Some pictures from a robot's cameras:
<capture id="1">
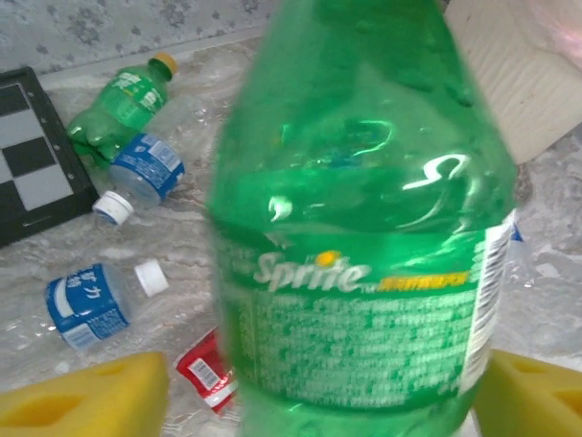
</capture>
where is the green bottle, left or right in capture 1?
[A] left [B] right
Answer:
A
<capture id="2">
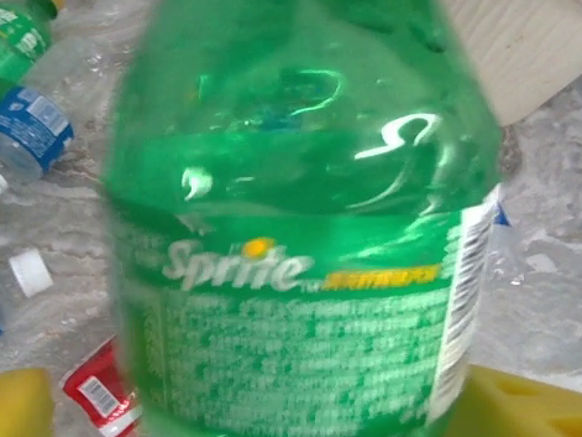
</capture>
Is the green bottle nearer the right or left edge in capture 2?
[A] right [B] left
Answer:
B
